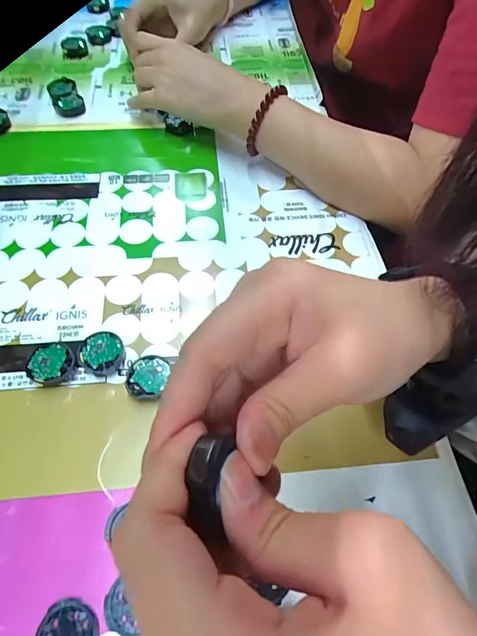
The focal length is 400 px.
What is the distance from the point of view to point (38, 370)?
0.856 ft

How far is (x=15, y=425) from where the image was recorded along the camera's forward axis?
25.1 centimetres

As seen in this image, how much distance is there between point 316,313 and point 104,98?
436 millimetres

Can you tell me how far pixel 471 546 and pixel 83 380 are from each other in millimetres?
253

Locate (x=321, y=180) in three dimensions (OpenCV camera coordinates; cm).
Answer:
(7.3, -12.0, 34.9)

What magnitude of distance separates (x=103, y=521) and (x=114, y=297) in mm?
153

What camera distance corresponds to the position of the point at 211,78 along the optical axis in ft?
1.175

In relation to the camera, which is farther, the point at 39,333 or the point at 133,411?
the point at 39,333

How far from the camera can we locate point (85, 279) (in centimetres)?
31.2

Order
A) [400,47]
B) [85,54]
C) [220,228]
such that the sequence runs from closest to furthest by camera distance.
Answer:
[220,228] < [400,47] < [85,54]

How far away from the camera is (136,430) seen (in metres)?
0.249

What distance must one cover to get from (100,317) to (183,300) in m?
0.062

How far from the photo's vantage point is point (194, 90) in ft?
1.172

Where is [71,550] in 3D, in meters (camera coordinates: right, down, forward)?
(-0.091, 0.126, 0.217)

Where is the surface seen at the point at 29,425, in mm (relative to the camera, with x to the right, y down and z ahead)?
(-131, 68, 251)

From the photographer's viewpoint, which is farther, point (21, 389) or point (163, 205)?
point (163, 205)

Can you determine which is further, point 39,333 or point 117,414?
point 39,333

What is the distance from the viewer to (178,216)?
1.141ft

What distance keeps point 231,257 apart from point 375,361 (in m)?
0.214

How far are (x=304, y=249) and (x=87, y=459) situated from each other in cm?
22.4

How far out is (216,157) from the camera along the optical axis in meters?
0.389

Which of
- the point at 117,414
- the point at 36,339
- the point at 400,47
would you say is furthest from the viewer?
the point at 400,47

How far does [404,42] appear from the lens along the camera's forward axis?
0.414m
